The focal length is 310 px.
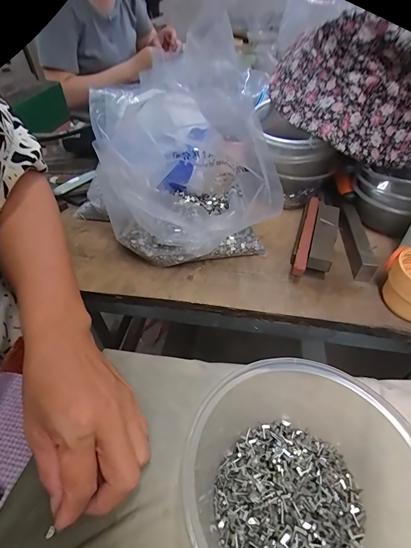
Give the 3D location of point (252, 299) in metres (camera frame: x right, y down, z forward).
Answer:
(0.049, 0.026, 0.322)

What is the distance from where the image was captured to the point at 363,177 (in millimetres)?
381

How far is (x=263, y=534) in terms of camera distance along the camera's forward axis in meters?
0.204

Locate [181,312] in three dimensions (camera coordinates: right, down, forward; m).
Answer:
(-0.026, 0.042, 0.340)

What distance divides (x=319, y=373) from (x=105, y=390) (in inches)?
5.85

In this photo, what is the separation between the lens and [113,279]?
1.105 feet

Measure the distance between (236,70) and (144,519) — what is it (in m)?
0.525

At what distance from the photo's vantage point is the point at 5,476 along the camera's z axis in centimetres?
22.9

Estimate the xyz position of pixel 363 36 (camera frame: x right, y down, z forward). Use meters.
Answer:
(0.147, -0.222, 0.292)

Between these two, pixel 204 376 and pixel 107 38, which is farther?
pixel 107 38

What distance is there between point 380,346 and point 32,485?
35.0 centimetres

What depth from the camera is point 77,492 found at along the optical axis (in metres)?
0.187

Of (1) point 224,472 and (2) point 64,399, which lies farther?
(1) point 224,472

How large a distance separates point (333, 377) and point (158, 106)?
0.351 meters

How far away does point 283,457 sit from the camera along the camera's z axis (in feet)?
0.746

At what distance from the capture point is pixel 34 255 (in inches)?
10.45

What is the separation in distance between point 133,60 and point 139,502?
3.281ft

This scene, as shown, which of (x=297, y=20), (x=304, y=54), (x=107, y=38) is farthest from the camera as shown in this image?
(x=107, y=38)

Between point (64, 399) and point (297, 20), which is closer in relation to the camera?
point (64, 399)

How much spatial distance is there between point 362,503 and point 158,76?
482 mm

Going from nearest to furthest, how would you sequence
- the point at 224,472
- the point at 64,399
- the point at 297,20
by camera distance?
the point at 64,399
the point at 224,472
the point at 297,20

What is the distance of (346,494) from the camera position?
217mm

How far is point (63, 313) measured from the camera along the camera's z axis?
0.811 feet
